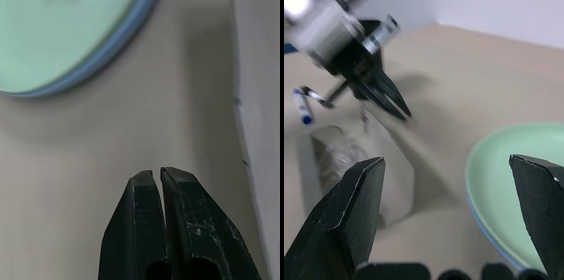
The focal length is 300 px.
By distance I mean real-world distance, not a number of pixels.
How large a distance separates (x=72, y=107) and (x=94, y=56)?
4.2cm

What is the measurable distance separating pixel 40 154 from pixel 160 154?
0.10m

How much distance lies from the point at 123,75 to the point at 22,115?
92 mm

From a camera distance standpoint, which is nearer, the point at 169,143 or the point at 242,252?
the point at 242,252

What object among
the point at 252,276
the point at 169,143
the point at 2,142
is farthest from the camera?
the point at 2,142

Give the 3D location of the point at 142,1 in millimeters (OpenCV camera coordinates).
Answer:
(1, -76, 163)

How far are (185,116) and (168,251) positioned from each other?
10.9 centimetres

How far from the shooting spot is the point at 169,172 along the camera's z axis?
93mm

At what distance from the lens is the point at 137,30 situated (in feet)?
0.60

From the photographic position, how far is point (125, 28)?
168mm

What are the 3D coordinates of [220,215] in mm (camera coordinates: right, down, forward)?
(19, 18, 71)

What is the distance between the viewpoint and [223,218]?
2.78 inches

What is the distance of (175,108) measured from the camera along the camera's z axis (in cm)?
16.8

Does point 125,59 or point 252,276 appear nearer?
point 252,276

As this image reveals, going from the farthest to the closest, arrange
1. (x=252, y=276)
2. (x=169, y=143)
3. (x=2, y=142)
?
(x=2, y=142), (x=169, y=143), (x=252, y=276)

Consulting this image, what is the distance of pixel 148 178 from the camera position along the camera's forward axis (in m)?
0.09

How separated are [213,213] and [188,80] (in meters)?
0.11

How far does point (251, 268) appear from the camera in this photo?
61 millimetres

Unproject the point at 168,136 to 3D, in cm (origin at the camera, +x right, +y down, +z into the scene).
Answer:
(1.6, -0.2, 16.7)

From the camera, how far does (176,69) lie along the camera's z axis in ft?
0.56

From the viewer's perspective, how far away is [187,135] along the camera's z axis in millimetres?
161
